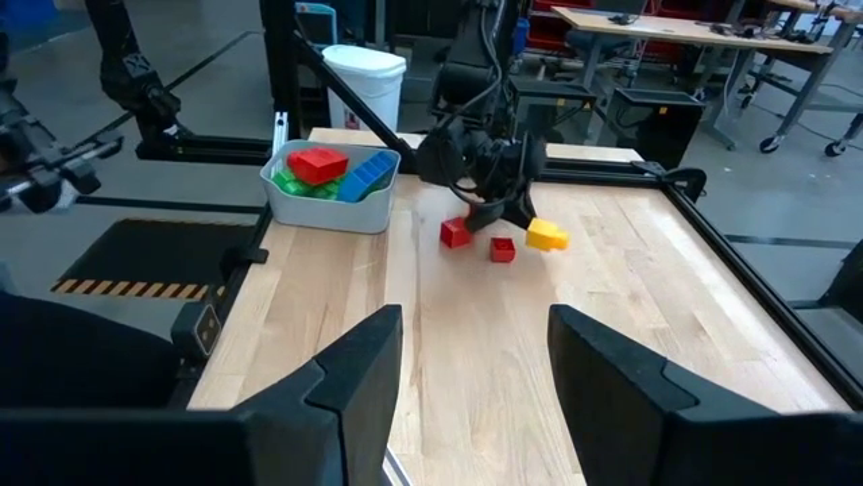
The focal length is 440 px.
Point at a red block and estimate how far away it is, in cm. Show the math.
Position in the image: (318, 164)
Endpoints: (287, 166), (347, 166)
Apparent size = 347 - 287 = 60 px
Real size ≈ 8.8 cm
Distance from the camera = focal length × real size / apparent size = 440 × 8.8 / 60 = 64.5 cm
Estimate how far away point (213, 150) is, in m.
0.81
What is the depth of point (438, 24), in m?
2.83
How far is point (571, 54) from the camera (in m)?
3.77
